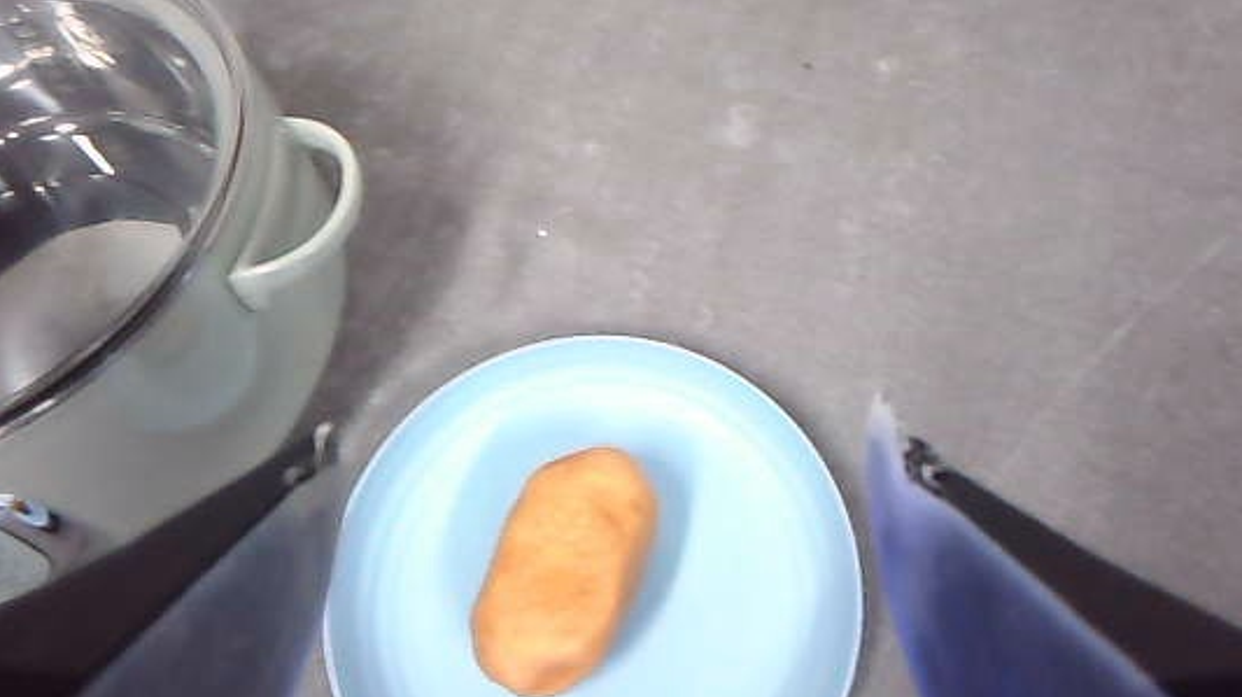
**In a mirrored, selfie-style preview of this shot, which way from the sage-green steamer is the orange-brown potato: right or left?**
left

**A hand sweeping in sideways from the right side of the frame would come level with which one first, the orange-brown potato or the sage-green steamer?**
the orange-brown potato

